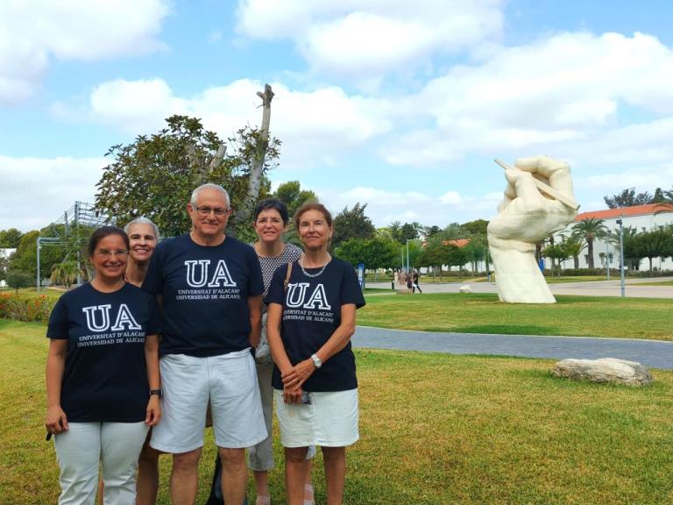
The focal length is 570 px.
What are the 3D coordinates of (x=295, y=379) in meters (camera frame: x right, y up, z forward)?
(-0.20, -0.61, 2.75)

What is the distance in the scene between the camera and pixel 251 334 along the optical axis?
9.62 ft

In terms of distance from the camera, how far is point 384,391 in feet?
20.5

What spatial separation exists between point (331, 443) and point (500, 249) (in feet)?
57.3

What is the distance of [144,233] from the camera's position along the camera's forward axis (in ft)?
9.86

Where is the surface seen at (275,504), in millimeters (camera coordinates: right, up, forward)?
(-371, -1534, 3482)

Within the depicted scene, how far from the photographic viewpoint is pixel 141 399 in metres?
2.58

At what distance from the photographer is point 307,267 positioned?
291 centimetres

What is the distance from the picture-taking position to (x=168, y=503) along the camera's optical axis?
353 centimetres

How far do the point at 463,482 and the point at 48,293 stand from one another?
38.6 metres

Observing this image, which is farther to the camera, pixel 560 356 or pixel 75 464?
pixel 560 356

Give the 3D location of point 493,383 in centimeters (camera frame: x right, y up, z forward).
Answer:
(176, -147, 641)

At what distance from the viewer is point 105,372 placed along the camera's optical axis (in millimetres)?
2514

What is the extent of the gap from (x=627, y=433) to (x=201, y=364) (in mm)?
3631

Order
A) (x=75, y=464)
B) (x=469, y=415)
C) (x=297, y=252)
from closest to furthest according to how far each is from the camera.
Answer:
(x=75, y=464) → (x=297, y=252) → (x=469, y=415)

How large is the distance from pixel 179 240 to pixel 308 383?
0.95 metres

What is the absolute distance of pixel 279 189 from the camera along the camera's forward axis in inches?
2104

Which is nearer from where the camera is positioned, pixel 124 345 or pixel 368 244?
pixel 124 345

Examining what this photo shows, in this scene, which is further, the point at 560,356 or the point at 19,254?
the point at 19,254

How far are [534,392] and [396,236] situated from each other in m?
70.4

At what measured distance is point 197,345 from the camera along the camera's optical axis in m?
2.64

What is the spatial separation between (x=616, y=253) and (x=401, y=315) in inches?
2160

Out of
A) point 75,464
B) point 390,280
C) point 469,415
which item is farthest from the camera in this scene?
point 390,280
